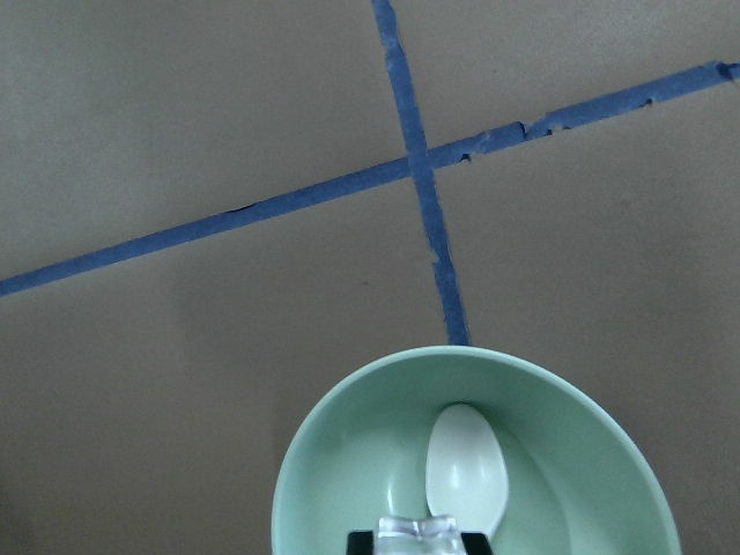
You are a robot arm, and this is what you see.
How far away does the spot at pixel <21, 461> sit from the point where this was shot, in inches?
12.1 inches.
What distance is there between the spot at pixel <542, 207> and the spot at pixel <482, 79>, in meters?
Best guess: 0.065 meters.
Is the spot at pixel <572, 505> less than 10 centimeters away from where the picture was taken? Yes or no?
No.
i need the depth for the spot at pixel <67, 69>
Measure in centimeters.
The spot at pixel <67, 69> sits about 31.8 centimeters away.
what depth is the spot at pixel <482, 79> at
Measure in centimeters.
The camera is 24.1 centimeters from the spot at pixel <482, 79>.
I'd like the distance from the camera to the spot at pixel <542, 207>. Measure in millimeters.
It's about 229 millimeters away.
